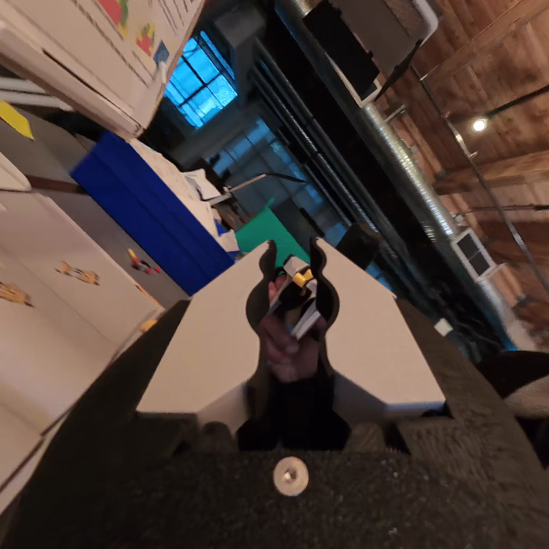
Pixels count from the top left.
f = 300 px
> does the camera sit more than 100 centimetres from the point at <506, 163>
Yes
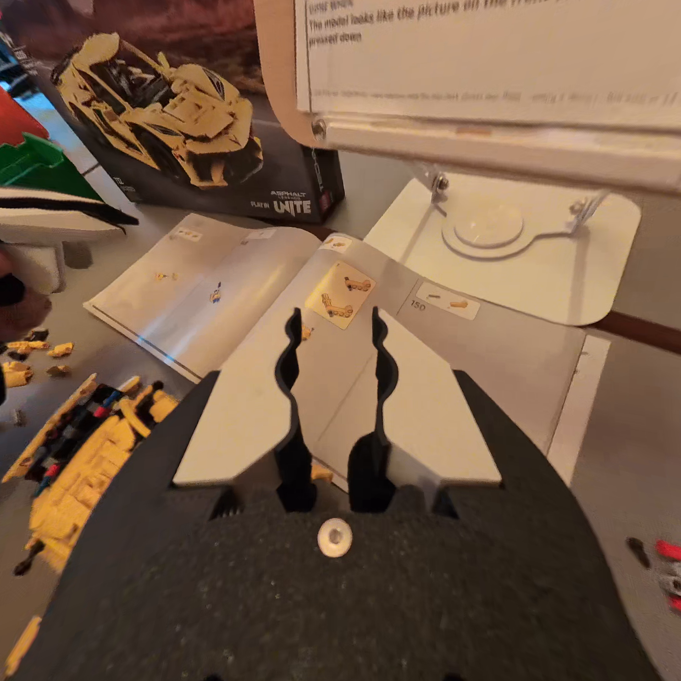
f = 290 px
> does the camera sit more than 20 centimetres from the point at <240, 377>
No
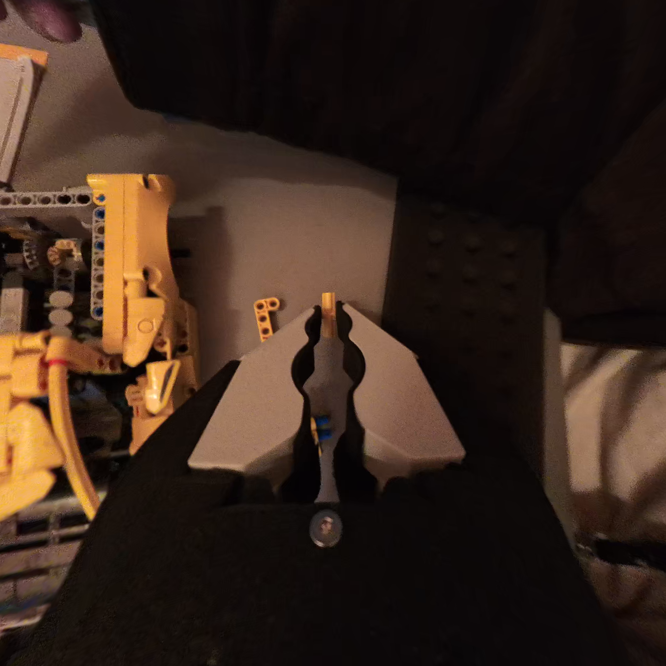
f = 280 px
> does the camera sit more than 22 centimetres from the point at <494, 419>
No
